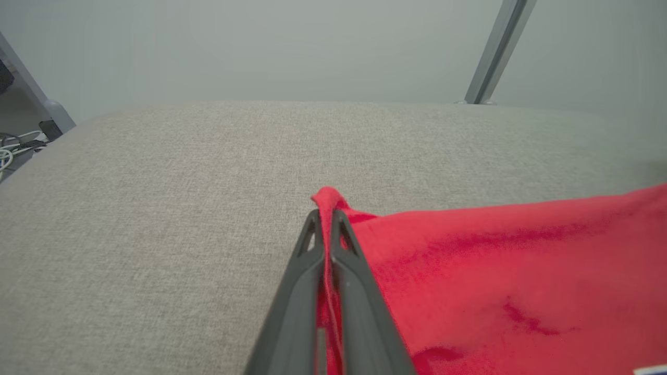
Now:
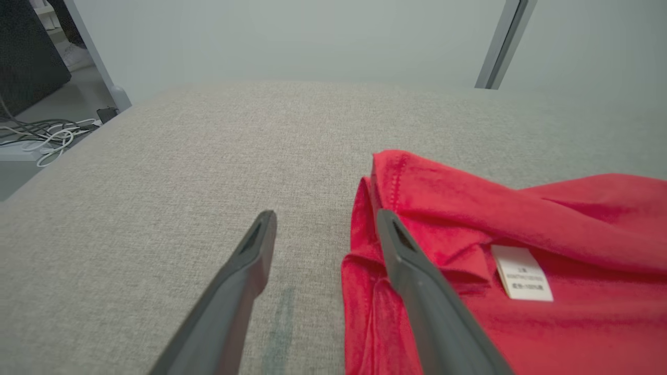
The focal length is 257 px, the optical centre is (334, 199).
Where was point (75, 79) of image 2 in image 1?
[20, 83]
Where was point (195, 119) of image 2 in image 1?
[107, 191]
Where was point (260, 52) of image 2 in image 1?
[219, 62]
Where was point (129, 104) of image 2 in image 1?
[70, 122]
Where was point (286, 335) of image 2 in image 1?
out of view
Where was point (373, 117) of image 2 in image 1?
[355, 186]
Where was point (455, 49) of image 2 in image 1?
[443, 60]
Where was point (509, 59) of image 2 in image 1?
[501, 70]
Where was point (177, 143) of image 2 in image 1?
[71, 245]
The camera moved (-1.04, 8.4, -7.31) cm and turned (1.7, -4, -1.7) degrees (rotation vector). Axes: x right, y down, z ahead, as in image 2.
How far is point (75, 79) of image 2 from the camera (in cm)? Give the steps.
Same point in image 1: (20, 83)
Lens distortion: too large to triangulate
Depth by eye: about 136.0 cm
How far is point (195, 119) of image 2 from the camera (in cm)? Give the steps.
Same point in image 1: (107, 191)
Lens distortion: too large to triangulate
Depth by eye: about 28.1 cm
